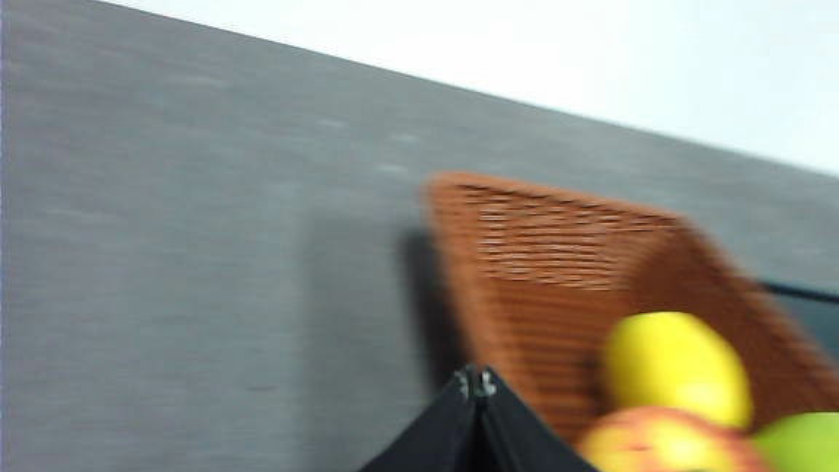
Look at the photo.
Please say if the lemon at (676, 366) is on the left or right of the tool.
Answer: right
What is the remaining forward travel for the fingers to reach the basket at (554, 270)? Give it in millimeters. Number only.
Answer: 280
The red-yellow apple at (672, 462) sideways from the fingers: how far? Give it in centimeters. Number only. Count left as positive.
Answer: -6.4
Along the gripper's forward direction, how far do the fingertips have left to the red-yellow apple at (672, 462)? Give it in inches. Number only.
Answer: 2.5
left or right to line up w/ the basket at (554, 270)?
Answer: right
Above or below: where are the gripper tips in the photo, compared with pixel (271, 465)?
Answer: above
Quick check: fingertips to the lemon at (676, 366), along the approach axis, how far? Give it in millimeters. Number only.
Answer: 141
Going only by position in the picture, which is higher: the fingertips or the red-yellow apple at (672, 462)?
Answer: the fingertips
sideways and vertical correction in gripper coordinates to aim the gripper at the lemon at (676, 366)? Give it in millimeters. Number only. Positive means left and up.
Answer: -88, -76
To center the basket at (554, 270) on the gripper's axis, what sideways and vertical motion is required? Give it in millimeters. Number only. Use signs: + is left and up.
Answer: -50, -86
